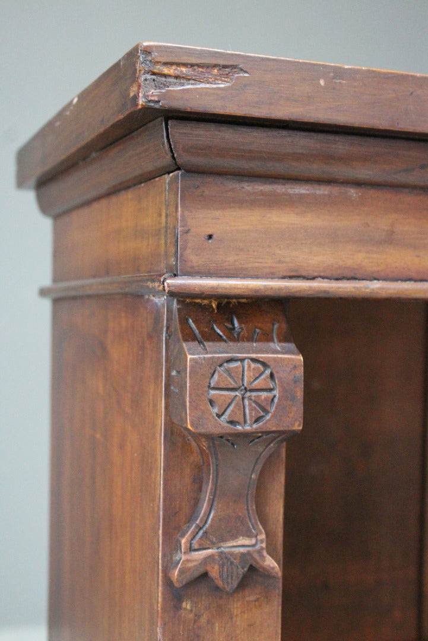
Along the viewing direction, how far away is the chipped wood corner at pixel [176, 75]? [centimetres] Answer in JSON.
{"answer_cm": 56.6}
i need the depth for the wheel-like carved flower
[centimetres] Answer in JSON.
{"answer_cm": 58.9}
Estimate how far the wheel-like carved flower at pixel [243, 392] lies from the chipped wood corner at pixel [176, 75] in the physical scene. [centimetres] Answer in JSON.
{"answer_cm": 15.0}
